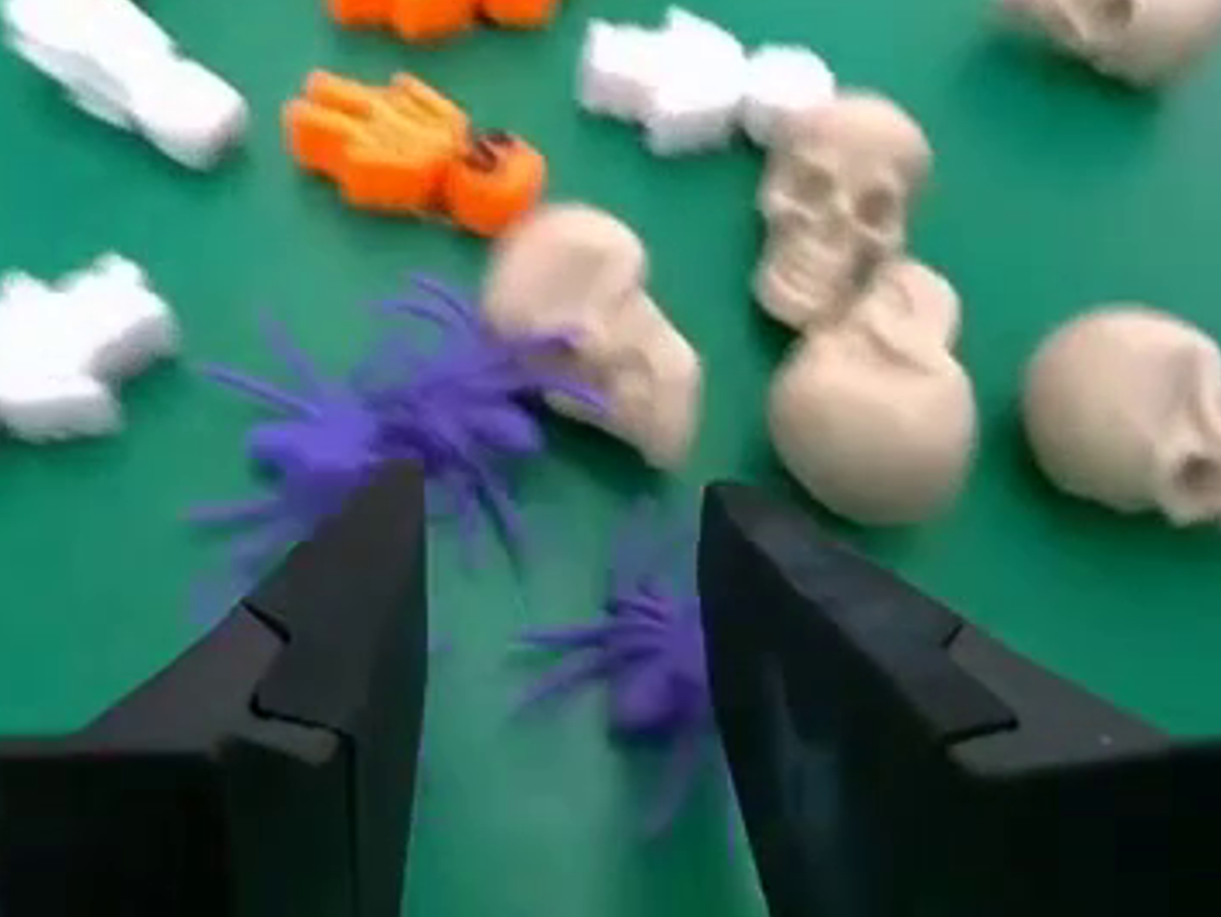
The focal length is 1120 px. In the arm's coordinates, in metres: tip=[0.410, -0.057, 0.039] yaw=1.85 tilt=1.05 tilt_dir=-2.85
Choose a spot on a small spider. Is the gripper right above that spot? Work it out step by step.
Small spider: pixel (632, 653)
Spot straight below the gripper: (556, 631)
Gap right in the picture ≈ 0.009 m
Gap up in the picture ≈ -0.002 m
Picture right, in the arm's axes = (cos(yaw), sin(yaw)) = (cos(1.85), sin(1.85)) = (-0.276, 0.961)
Picture up, in the arm's axes = (-sin(yaw), cos(yaw)) = (-0.961, -0.276)
Move = gap right × picture right + gap up × picture up = 0.009 × (-0.276, 0.961) + (-0.002) × (-0.961, -0.276) = (-0.001, 0.009) m
New position = tip + move = (0.410, -0.057) + (-0.001, 0.009) = (0.409, -0.048) m
Distance to move = √((-0.001)² + 0.009²) = 0.009 m
Lined up (within 0.02 m)? 0.009 < 0.02, so yes
